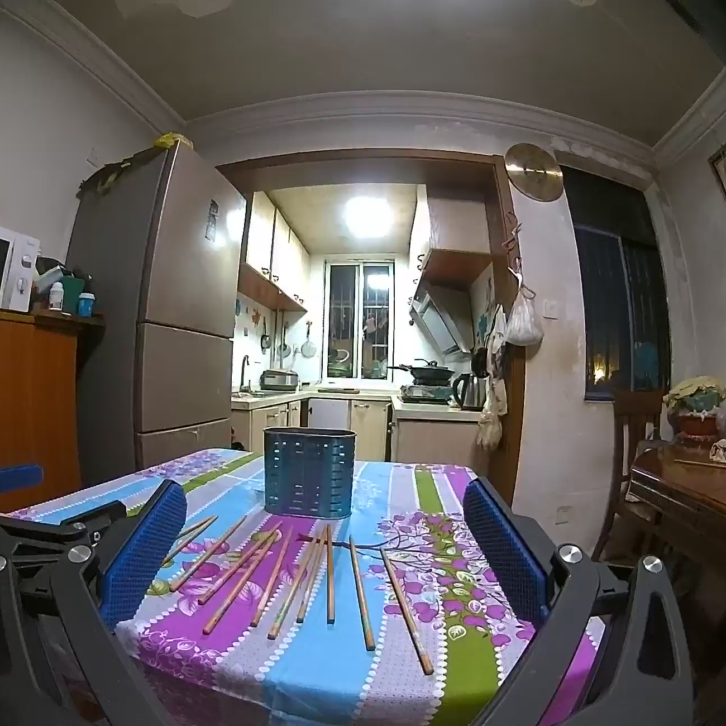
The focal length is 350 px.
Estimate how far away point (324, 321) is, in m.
3.84
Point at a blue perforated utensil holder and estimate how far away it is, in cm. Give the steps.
Location: (309, 464)
Edges: (265, 471), (353, 474)
Apparent size = √((353 − 265)² + (474 − 471)²) = 88 px
Physical size ≈ 14.3 cm
Distance = focal length × physical size ÷ apparent size = 350 × 14.3 ÷ 88 = 56.9 cm
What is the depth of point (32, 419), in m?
0.75
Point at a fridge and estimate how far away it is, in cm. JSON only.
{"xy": [157, 233], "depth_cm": 95.1}
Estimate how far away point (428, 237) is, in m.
1.74
